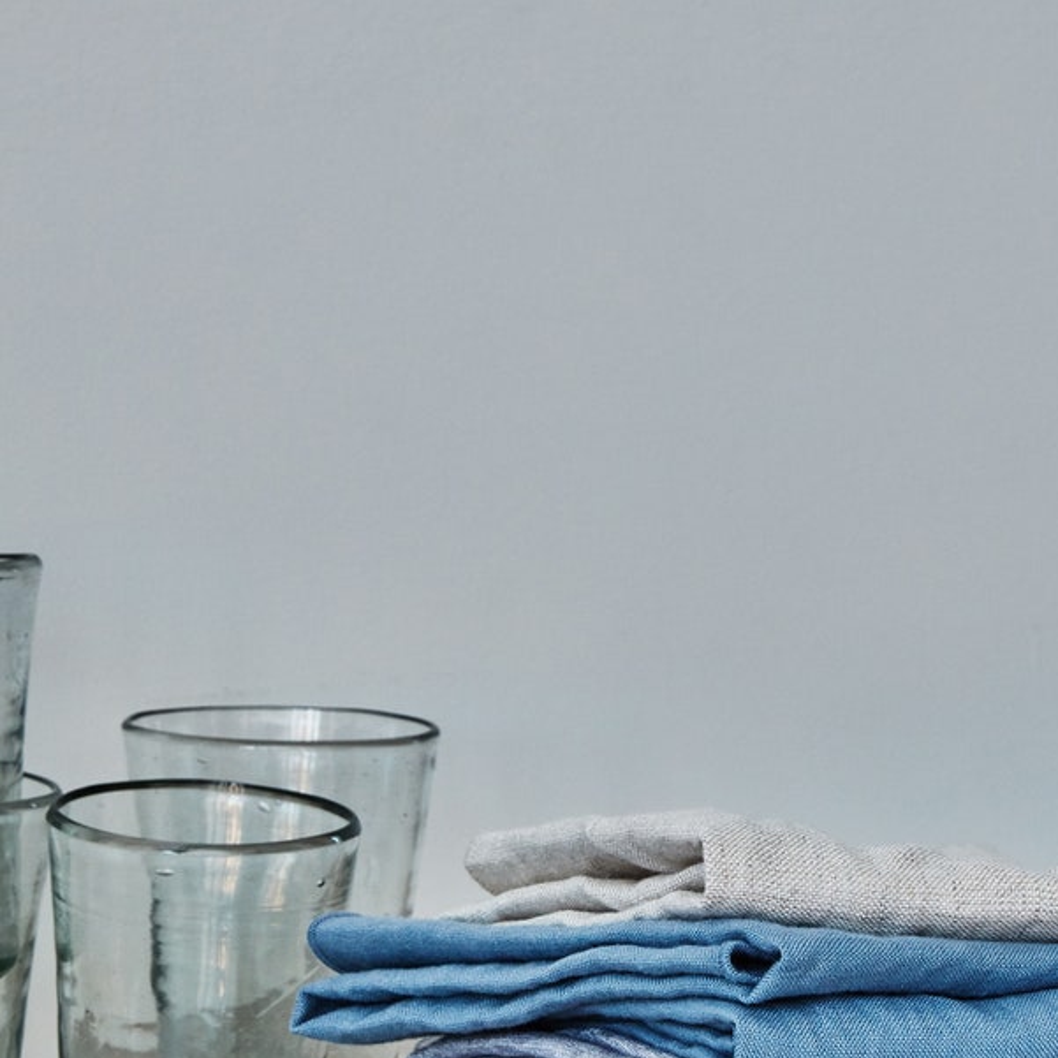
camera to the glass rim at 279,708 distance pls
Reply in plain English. Estimated at 0.848 m.
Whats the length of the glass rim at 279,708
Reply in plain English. I'd put the glass rim at 279,708 at 0.085 m.
